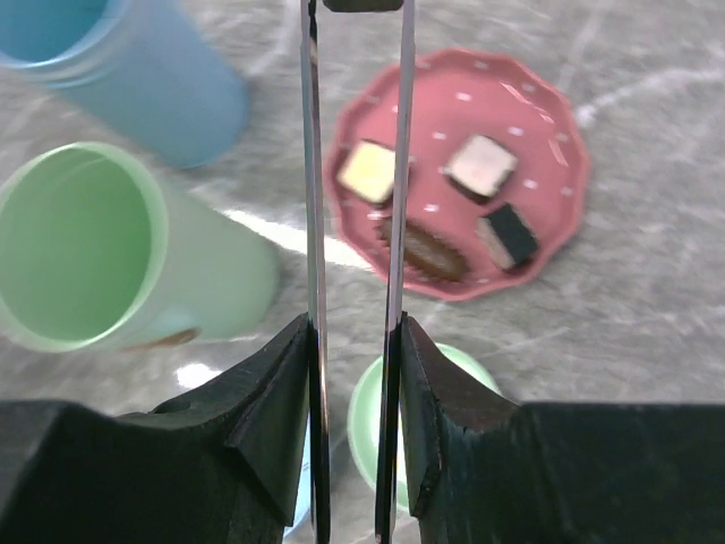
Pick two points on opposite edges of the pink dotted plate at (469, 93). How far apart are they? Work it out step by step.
Physical size ≈ 18.2 cm
Opposite edges: (494, 290), (504, 55)
Size in the image = √((504 − 494)² + (290 − 55)²) = 235 px
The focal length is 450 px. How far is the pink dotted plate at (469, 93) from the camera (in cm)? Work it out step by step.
Distance from the camera = focal length × physical size / size in the image = 450 × 18.2 / 235 = 34.9 cm
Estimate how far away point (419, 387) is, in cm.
8.8
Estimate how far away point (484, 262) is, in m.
0.338
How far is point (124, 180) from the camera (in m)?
0.269
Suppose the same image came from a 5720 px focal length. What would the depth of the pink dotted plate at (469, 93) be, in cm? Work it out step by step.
Distance from the camera = focal length × physical size / size in the image = 5720 × 18.2 / 235 = 443.0 cm
